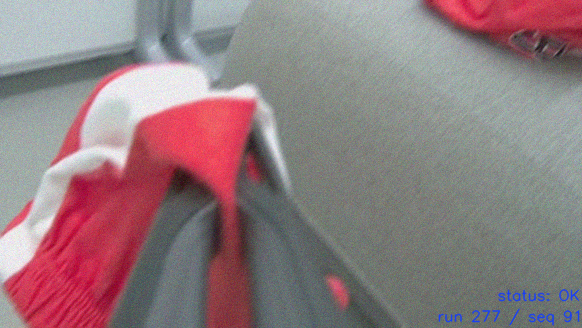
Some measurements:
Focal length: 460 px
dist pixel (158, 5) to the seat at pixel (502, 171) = 605 mm
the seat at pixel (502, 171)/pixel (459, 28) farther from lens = pixel (459, 28)
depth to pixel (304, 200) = 547 mm
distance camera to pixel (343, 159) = 481 mm
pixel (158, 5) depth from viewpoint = 753 mm
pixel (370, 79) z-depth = 451 mm
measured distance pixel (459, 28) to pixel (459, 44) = 25 mm
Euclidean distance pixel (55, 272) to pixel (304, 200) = 449 mm
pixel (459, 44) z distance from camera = 453 mm
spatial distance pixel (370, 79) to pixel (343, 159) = 85 mm
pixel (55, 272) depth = 104 mm
